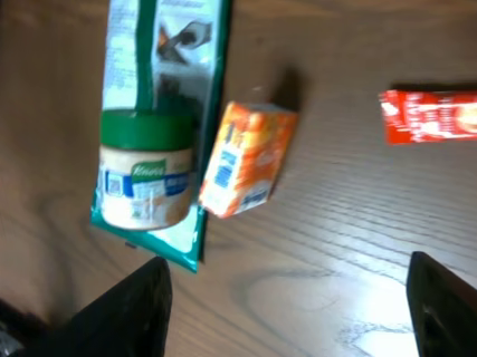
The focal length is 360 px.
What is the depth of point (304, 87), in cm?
25.6
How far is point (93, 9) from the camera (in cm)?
35.5
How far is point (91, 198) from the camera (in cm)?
39.0
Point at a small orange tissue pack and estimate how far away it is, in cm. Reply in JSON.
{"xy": [257, 126], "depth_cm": 22.0}
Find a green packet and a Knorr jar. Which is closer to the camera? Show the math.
Green packet: pixel (168, 26), depth: about 29.0 cm
Knorr jar: pixel (145, 137), depth: about 24.7 cm
Comparison: 24.7 < 29.0
Closer: Knorr jar
